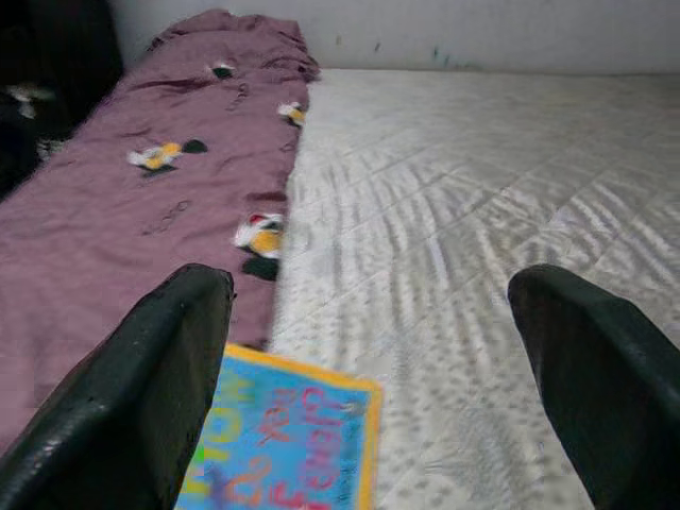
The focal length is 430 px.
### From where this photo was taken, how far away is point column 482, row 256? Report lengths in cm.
It's 59.0 cm away.

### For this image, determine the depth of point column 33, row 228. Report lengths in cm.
Looks like 59.0 cm.

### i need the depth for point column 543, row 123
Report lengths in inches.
It's 39.4 in away.

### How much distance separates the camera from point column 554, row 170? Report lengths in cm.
80.7 cm.

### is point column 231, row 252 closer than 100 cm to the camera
yes

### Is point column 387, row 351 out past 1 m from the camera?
no

